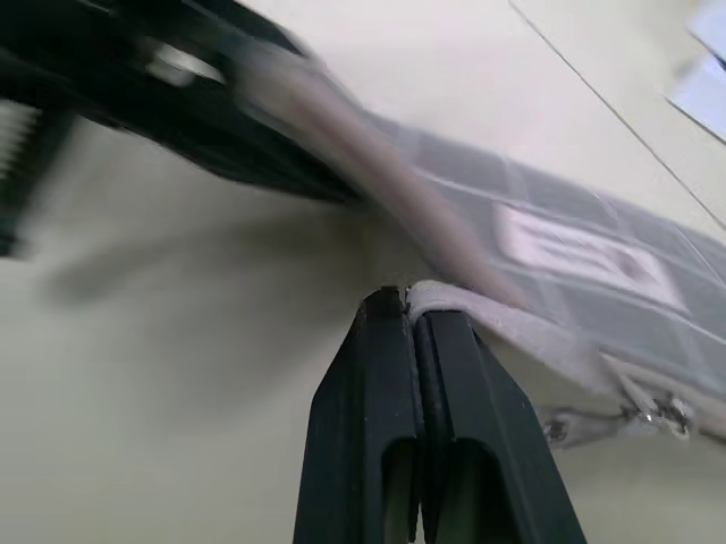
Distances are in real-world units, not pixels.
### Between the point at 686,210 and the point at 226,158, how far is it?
23.1 cm

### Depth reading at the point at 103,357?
11.9 cm

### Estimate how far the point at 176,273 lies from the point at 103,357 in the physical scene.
3.0 cm

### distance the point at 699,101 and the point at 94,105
32.6 cm

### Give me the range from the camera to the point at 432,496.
6.1 cm

